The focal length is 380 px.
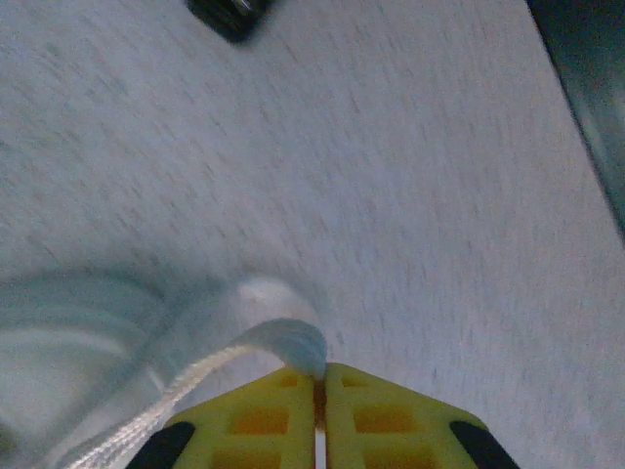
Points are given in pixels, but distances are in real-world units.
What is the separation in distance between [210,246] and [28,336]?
83 mm

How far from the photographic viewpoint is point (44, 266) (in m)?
0.162

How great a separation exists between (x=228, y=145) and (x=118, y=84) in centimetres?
5.4

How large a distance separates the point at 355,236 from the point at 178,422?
16.9 centimetres

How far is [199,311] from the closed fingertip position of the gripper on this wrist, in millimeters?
112

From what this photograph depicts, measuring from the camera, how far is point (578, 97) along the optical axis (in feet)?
0.947

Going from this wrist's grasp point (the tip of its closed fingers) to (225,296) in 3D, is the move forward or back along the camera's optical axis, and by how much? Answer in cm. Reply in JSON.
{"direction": "forward", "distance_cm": 10.1}

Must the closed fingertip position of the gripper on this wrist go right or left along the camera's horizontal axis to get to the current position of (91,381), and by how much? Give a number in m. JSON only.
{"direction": "left", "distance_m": 0.075}

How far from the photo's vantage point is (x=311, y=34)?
20.6cm

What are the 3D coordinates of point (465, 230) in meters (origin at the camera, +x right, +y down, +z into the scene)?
(0.102, -0.006, 0.256)

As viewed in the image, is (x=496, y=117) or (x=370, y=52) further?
(x=496, y=117)

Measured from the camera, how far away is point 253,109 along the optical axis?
19.5 cm

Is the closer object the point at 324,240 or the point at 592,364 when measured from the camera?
the point at 324,240

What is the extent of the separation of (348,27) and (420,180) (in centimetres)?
9.8

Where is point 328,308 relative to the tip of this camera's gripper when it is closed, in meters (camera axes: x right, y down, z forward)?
(0.007, 0.005, 0.124)

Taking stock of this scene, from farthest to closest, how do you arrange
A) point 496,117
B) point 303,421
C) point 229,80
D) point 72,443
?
point 496,117 > point 229,80 > point 72,443 > point 303,421

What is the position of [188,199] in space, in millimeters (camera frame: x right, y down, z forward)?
(-60, -19, 185)

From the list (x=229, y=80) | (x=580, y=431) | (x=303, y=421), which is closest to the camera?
(x=303, y=421)

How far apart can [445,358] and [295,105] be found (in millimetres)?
187

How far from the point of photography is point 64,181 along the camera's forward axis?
164 mm

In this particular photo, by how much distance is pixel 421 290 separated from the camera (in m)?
0.243

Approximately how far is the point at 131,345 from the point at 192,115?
4.30 inches

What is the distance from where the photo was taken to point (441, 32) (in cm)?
24.2

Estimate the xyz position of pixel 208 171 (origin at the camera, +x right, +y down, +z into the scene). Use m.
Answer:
(-0.052, -0.033, 0.188)

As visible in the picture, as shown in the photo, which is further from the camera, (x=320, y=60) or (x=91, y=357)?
(x=320, y=60)

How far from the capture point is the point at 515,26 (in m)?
0.267

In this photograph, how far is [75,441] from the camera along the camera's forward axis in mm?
125
